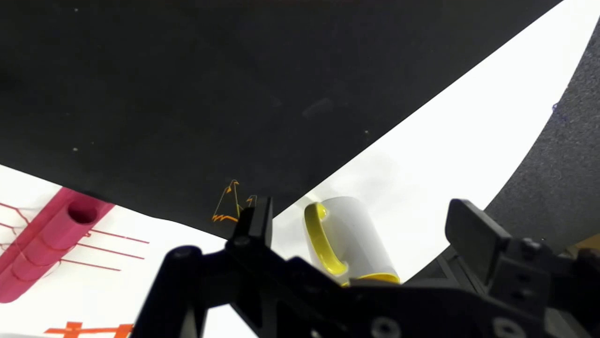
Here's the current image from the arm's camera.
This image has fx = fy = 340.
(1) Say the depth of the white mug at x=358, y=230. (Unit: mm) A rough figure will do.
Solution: I'd say 338 mm.
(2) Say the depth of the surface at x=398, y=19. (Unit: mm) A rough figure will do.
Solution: I'd say 242 mm.
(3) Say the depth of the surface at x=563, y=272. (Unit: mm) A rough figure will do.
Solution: I'd say 109 mm.
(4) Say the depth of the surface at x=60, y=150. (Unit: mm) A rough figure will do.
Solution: I'd say 253 mm.
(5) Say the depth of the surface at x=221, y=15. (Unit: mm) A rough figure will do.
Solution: I'd say 213 mm.
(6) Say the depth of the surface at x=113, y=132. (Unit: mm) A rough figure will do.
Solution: I'd say 253 mm.
